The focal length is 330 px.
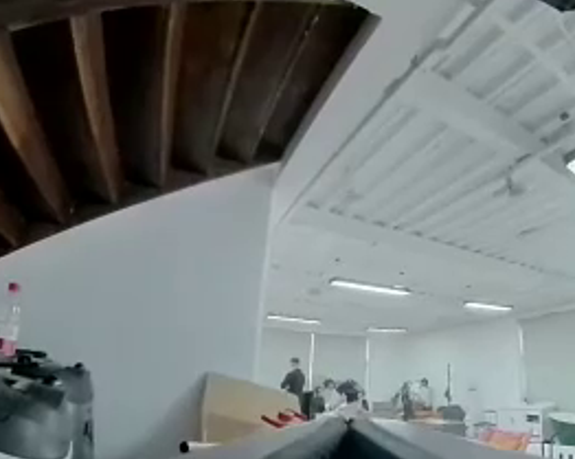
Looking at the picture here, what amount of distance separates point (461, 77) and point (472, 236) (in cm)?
211.5

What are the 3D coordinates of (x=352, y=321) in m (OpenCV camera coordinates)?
(1.027, 1.502, 5.168)

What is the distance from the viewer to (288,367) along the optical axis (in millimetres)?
5085

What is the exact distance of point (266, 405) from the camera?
1660mm

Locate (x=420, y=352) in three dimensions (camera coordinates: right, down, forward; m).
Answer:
(2.348, 2.220, 5.378)

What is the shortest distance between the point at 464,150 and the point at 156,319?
2173 millimetres

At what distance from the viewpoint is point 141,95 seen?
48.60 inches

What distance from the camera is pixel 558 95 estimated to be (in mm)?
1433

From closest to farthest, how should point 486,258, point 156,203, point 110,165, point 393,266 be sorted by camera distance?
point 110,165, point 156,203, point 486,258, point 393,266

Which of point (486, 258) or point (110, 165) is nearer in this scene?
point (110, 165)

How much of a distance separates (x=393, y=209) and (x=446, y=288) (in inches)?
94.08

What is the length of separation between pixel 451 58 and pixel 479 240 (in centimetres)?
238.5

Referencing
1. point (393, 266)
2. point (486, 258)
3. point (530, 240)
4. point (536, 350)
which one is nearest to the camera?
point (530, 240)

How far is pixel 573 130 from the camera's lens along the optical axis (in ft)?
4.967

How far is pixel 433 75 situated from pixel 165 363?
2.020m

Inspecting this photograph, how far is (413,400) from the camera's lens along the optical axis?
493.5cm

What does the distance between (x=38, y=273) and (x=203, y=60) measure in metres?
1.310

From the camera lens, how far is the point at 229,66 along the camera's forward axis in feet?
4.112

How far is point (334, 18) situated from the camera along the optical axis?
4.212ft

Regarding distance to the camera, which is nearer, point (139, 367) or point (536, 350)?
point (139, 367)

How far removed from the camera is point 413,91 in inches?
55.32

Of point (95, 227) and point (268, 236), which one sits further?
point (268, 236)

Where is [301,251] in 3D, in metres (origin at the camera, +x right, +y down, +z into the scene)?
(0.160, 0.254, 3.855)
